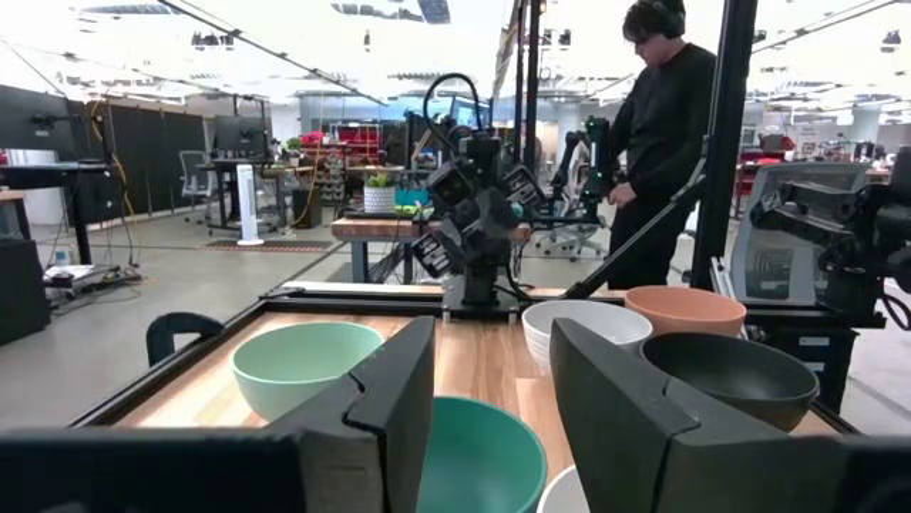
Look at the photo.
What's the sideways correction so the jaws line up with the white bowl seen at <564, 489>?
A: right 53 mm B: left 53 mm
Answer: A
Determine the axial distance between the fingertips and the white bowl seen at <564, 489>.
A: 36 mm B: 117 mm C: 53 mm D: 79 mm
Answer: B
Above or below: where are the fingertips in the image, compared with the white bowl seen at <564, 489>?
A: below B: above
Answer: B
